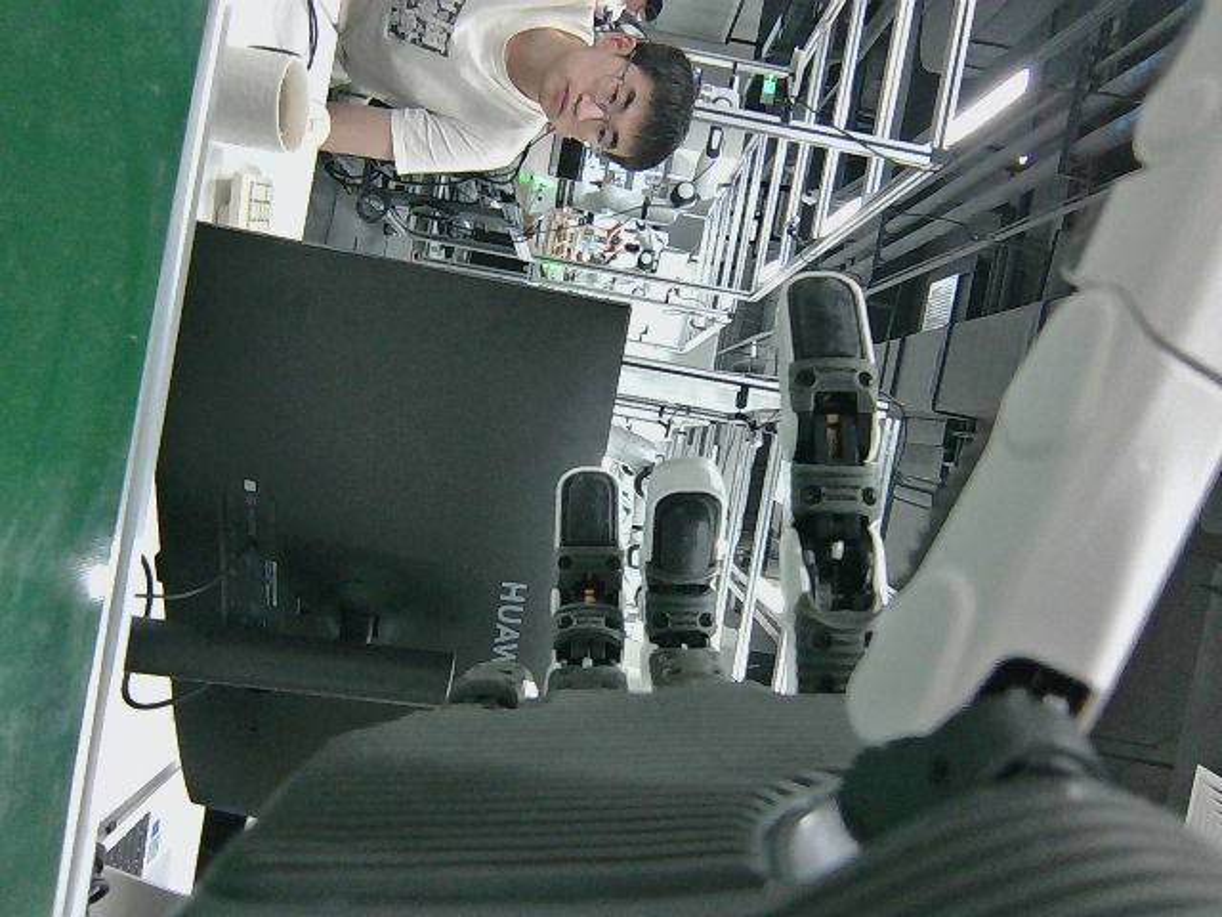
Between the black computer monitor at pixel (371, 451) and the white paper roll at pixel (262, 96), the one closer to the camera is the black computer monitor.
